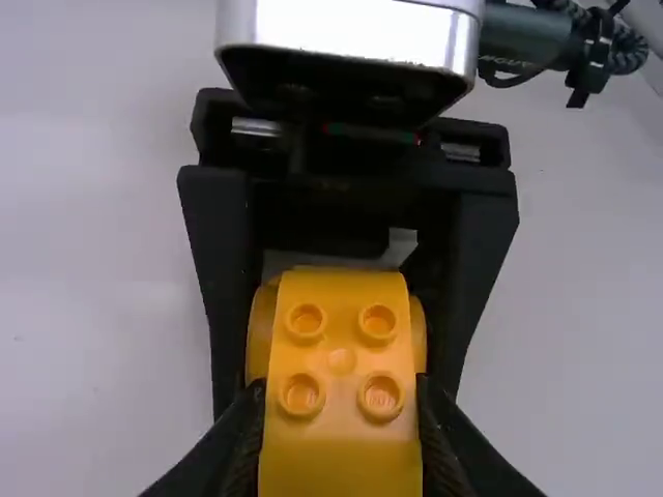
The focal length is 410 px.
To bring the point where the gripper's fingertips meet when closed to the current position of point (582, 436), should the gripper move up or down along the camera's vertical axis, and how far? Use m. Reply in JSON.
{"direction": "down", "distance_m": 0.031}

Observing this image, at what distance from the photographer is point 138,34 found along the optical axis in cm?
26.3

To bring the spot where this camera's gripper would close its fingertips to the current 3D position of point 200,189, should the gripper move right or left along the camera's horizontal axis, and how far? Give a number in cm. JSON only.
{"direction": "left", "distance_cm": 3.8}

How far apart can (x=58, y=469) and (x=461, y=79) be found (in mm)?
148

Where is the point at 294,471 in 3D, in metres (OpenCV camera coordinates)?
(-0.009, 0.043, 0.079)

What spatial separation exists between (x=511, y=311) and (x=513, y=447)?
5.5 cm

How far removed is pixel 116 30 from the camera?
264 mm

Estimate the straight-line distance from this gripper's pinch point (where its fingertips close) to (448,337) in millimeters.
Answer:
35

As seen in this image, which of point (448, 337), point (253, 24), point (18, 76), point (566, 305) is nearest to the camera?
point (253, 24)

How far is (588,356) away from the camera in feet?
0.534

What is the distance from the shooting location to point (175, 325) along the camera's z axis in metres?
0.148

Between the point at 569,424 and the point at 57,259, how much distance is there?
204 millimetres

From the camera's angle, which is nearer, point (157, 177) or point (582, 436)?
point (582, 436)

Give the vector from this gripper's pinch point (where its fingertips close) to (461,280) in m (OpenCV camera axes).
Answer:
(0.033, -0.027, 0.017)

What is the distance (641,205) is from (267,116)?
0.221 meters

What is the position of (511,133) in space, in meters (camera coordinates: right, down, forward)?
(0.106, -0.074, 0.250)

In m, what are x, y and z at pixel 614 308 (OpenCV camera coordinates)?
(0.123, 0.025, 0.179)

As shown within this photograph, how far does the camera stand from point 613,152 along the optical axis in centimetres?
25.2

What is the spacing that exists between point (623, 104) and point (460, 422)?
1.046 feet

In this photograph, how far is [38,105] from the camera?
21.0 cm

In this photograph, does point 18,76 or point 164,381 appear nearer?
point 164,381

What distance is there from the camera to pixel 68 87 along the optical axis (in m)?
0.223

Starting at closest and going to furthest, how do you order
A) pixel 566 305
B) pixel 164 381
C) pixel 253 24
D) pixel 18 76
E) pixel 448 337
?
1. pixel 253 24
2. pixel 448 337
3. pixel 164 381
4. pixel 566 305
5. pixel 18 76

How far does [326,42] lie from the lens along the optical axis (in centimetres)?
6.7

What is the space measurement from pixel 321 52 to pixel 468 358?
127mm

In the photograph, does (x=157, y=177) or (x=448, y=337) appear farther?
(x=157, y=177)

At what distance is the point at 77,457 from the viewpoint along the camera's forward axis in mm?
120
